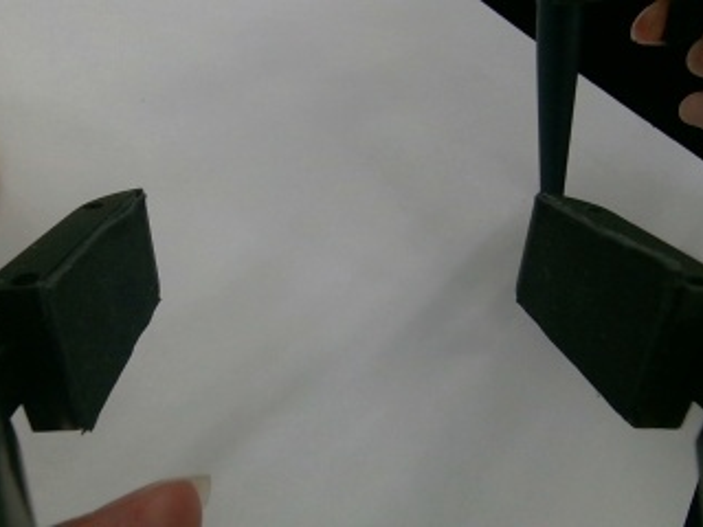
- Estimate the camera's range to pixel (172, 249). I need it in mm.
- around 208 millimeters
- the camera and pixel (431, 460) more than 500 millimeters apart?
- nope
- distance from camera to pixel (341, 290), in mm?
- around 228 millimeters
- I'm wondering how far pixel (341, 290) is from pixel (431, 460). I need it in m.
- around 0.083 meters
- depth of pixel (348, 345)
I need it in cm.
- around 21.3 centimeters
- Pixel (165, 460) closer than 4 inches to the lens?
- nope
